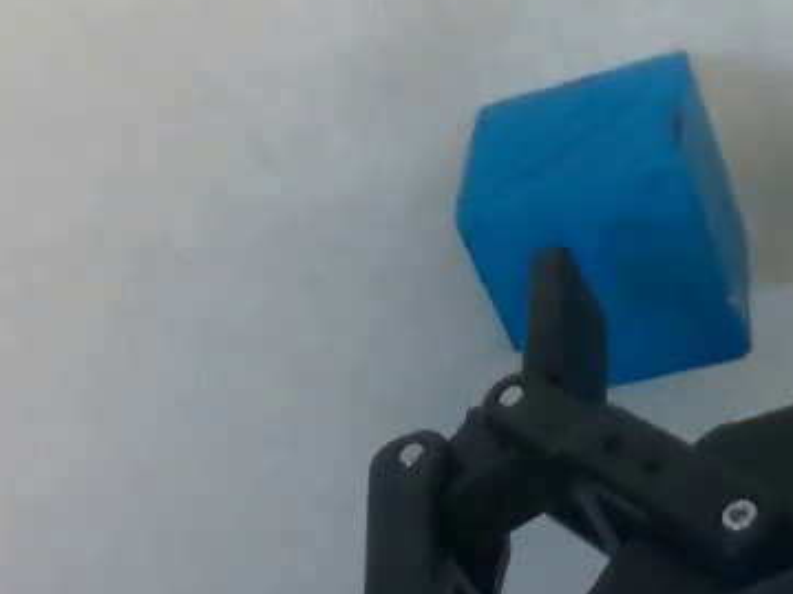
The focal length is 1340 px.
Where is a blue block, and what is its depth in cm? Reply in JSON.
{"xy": [604, 166], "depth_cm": 25.4}
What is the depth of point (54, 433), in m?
0.38
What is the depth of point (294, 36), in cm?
29.5
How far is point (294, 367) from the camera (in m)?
0.35
